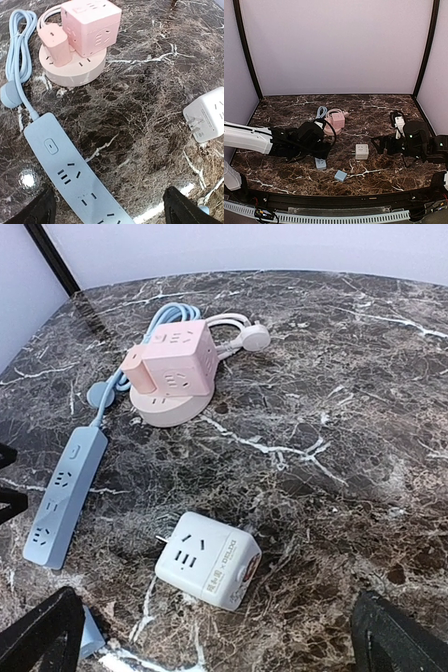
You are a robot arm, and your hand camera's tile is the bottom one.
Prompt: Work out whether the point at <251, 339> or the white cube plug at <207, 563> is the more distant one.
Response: The point at <251, 339>

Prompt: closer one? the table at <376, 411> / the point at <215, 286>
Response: The table at <376, 411>

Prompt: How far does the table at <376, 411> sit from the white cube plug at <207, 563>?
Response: Roughly 0.228 meters

